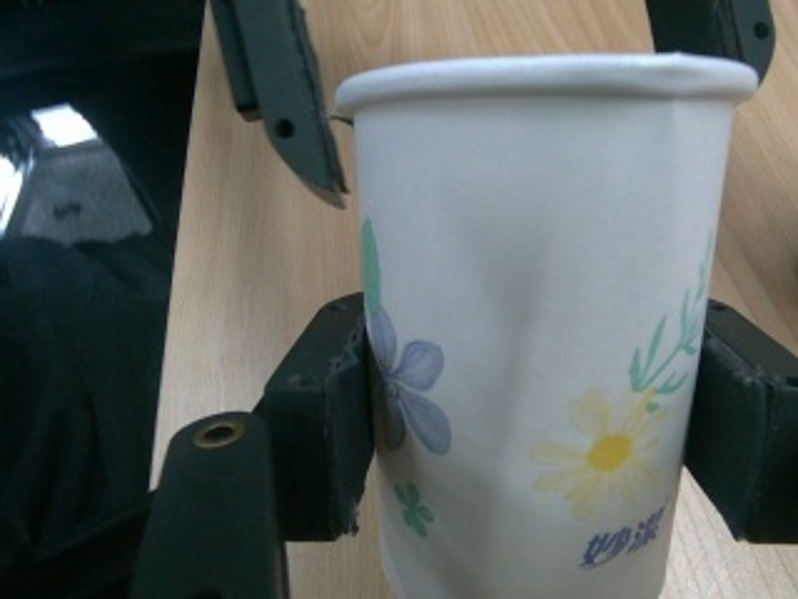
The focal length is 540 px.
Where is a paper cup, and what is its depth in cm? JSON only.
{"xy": [542, 160], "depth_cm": 5.7}
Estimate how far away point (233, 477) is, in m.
0.058
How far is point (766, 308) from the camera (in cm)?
20.4
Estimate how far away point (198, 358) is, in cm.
20.7
